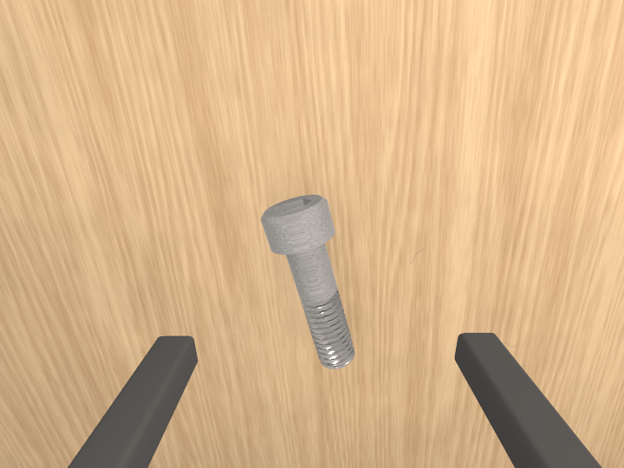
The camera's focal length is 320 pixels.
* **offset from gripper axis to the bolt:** Left: 0 centimeters, up: 1 centimeter.
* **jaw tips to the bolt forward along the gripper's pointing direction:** 4 centimeters.
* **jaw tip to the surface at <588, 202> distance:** 15 centimeters.
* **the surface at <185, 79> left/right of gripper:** Left.
